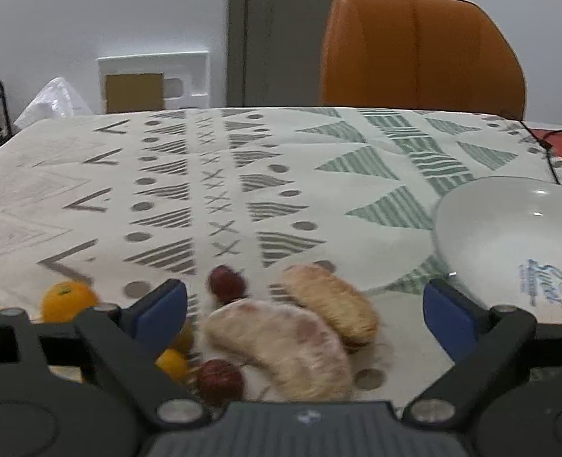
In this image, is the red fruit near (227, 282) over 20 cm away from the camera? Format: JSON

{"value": true}

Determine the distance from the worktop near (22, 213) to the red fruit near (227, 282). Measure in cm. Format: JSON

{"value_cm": 20.7}

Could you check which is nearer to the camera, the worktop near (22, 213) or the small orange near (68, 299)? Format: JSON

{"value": "small orange"}

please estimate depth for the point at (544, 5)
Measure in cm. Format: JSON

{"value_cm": 95.9}

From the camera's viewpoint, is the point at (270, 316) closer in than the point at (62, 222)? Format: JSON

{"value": true}

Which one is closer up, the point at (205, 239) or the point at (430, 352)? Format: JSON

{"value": "point at (430, 352)"}

